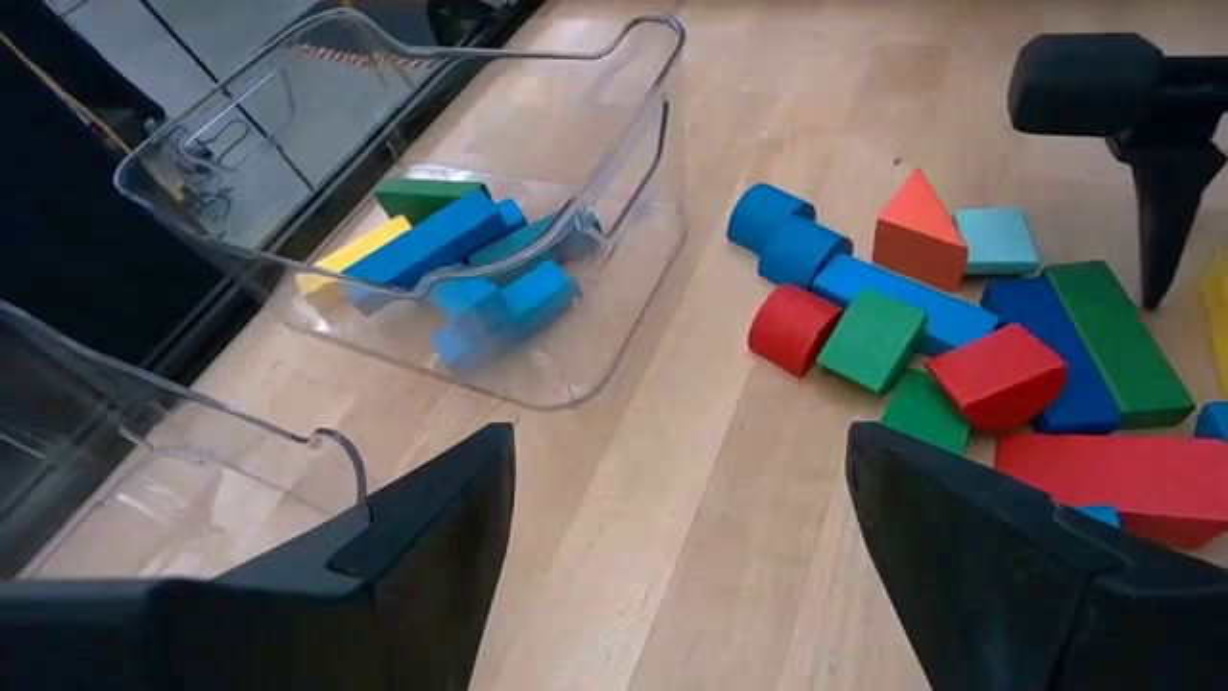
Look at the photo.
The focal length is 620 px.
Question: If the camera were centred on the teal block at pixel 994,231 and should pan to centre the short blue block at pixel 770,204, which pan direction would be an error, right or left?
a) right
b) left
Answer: a

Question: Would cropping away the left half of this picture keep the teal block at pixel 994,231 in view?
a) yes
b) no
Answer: a

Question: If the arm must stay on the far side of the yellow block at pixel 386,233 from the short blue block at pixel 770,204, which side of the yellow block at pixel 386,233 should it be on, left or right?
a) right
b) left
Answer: b

